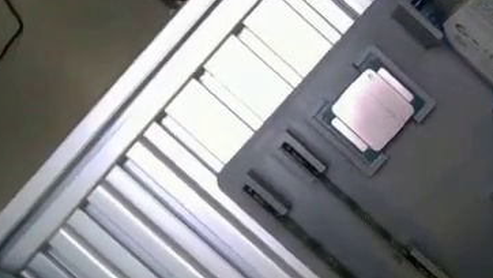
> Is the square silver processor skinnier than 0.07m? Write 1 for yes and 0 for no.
1
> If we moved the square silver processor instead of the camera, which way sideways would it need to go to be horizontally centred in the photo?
left
